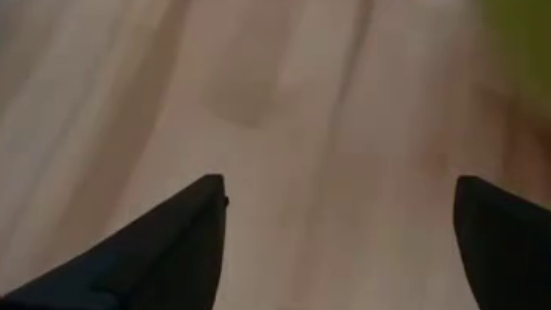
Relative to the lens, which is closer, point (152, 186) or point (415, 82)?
point (152, 186)

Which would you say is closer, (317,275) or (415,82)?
(317,275)

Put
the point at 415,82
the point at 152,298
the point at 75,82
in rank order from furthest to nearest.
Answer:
the point at 415,82, the point at 75,82, the point at 152,298

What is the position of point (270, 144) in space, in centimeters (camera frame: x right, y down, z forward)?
(-0.3, -0.7, 34.8)

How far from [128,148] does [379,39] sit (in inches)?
8.30

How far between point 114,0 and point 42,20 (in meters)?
0.05

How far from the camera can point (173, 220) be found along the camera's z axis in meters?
0.08

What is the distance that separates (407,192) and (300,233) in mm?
84

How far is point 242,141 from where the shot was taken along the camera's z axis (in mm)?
344

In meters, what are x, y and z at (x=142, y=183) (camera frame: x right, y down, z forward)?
(-0.083, 0.017, 0.322)

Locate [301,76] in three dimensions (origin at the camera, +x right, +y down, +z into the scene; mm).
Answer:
(20, -59, 371)

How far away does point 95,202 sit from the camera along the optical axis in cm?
31.3

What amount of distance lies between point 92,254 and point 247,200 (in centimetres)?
25.9

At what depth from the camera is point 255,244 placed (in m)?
0.32

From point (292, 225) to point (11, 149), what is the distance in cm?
17.9

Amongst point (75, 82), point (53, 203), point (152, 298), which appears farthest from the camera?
point (75, 82)

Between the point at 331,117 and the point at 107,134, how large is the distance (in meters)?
0.15

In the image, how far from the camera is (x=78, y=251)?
0.30 m

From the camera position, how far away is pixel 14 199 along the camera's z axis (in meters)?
0.30

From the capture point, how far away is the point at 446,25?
1.365ft

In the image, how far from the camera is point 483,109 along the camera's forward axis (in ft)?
1.29

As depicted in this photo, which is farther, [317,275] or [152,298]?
[317,275]

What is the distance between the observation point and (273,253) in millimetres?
323
